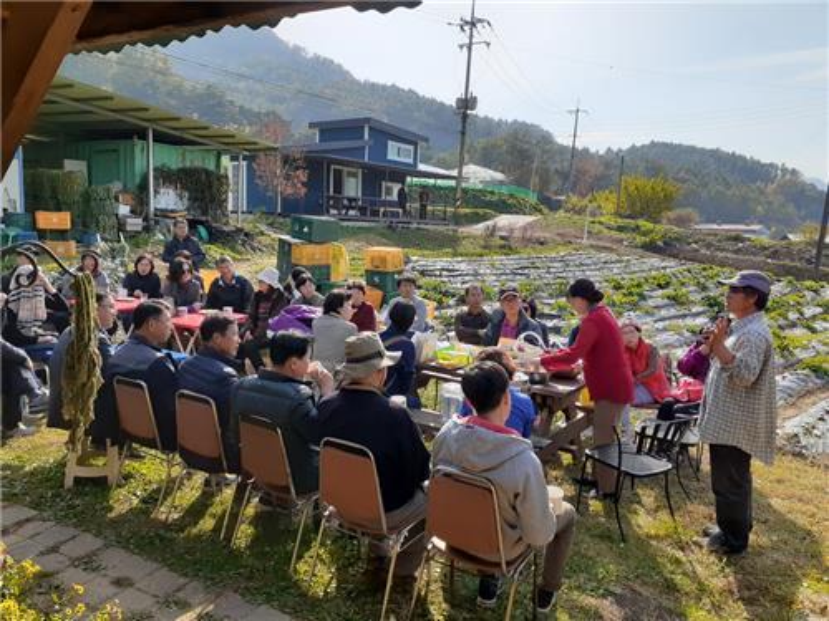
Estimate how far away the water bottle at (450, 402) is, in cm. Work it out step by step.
Edge pixels: (445, 382), (445, 422)
Physical size: about 28.5 cm
Apparent size = 422 - 382 = 40 px
Focal length: about 620 px
Distance = focal length * physical size / apparent size = 620 * 28.5 / 40 = 441.8 cm
